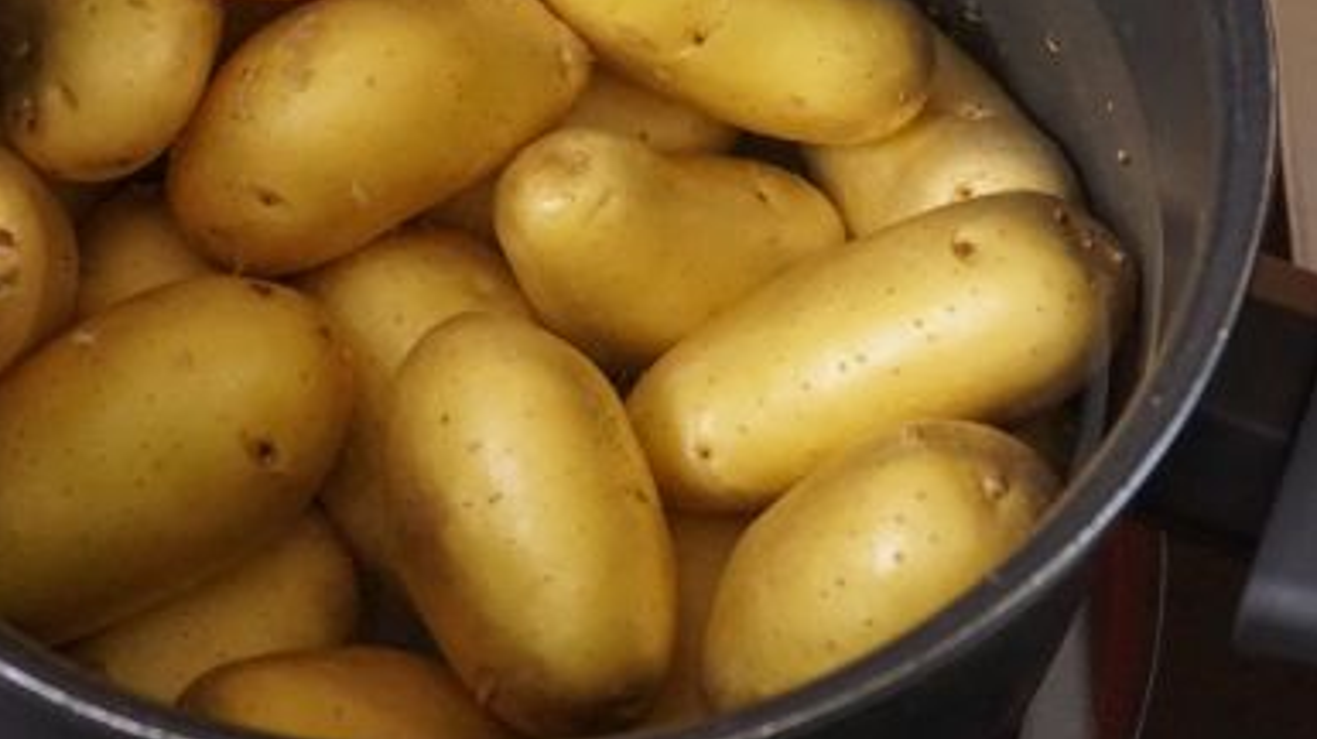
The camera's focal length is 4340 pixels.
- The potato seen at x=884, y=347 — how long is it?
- 7.1 cm.
